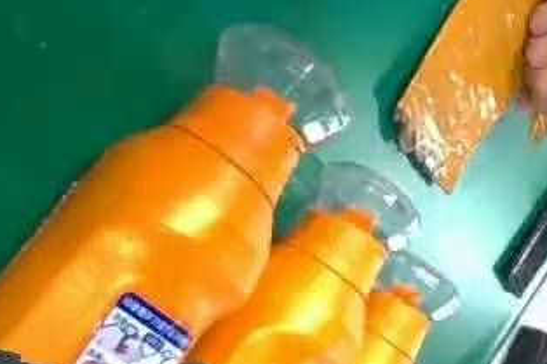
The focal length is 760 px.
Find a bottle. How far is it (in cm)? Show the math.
Pixel: (141, 262)
Opposite edges: (98, 162), (245, 298)
Apparent span = √((245 - 98)² + (298 - 162)²) = 200 px
Actual span ≈ 7.5 cm
Distance = focal length × actual span / apparent span = 760 × 7.5 / 200 = 28.5 cm
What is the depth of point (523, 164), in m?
0.64
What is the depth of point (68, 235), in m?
0.26
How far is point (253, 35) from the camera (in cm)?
30.8
